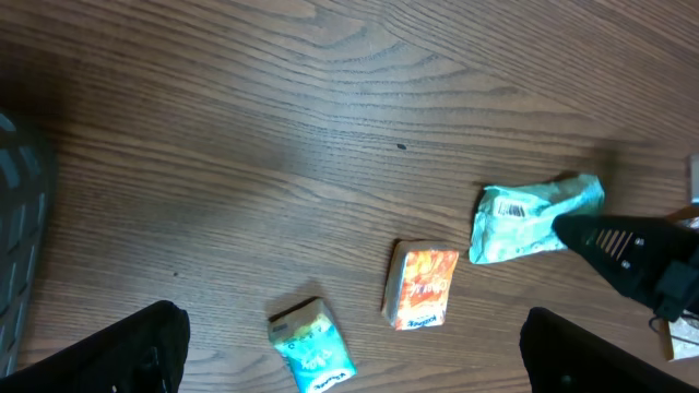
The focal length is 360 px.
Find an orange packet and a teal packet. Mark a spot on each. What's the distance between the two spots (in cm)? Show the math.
Orange packet: at (423, 262), depth ≈ 29.7 cm
Teal packet: at (518, 211), depth ≈ 30.9 cm
Offset across the image ≈ 9.6 cm
Depth offset = 30.9 - 29.7 = 1.2 cm
Distance = √(offset across the image² + depth offset²) = √(9.6² + 1.2²) = 9.7 cm
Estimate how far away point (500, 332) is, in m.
0.377
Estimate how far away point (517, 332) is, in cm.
38.4
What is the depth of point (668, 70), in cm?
34.8
